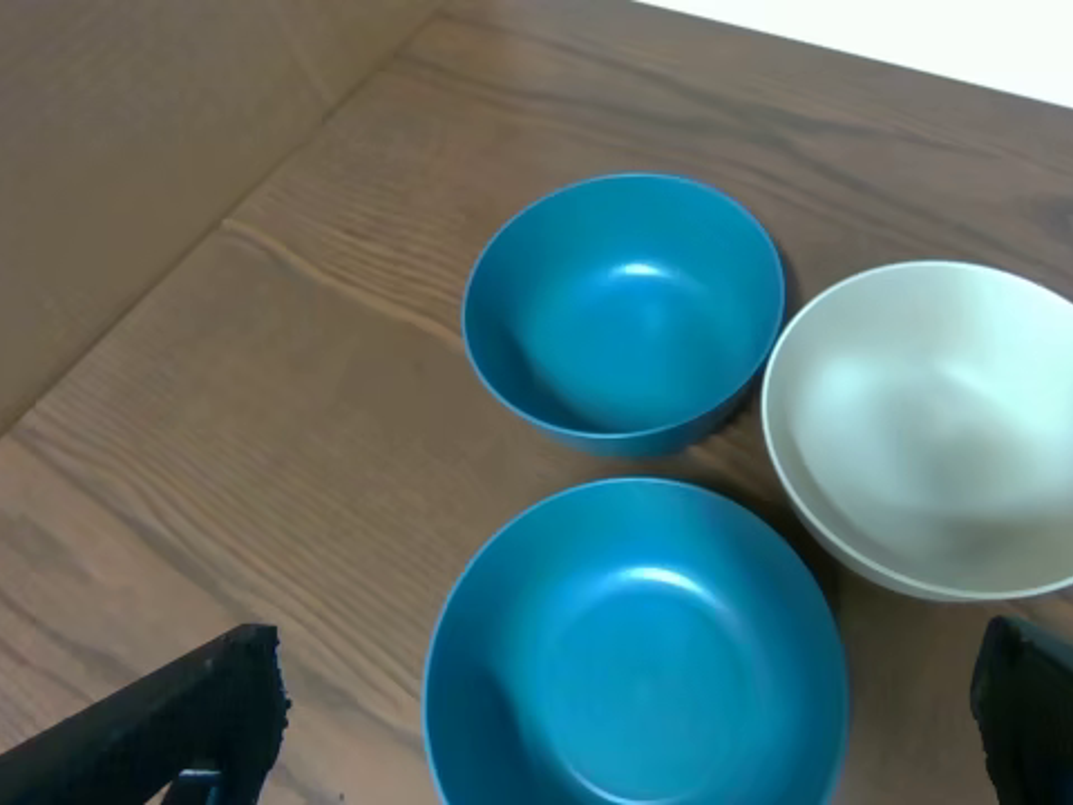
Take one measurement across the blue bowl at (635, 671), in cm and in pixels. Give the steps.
Actual size ≈ 16.7 cm
Opposite edges: (434, 641), (837, 641)
Size in pixels = 837 − 434 = 403 px
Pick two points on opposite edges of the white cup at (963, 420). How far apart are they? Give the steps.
Actual size ≈ 16.1 cm
Opposite edges: (963, 264), (963, 598)
Size in pixels = 598 − 264 = 334 px
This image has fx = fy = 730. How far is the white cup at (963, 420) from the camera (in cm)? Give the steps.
Depth = focal length × actual size / size in pixels = 730 × 16.1 / 334 = 35.2 cm
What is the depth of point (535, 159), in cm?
52.8
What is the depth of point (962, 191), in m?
0.465
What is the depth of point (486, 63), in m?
0.591
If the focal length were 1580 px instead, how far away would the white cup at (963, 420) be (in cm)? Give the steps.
Depth = focal length × actual size / size in pixels = 1580 × 16.1 / 334 = 76.2 cm
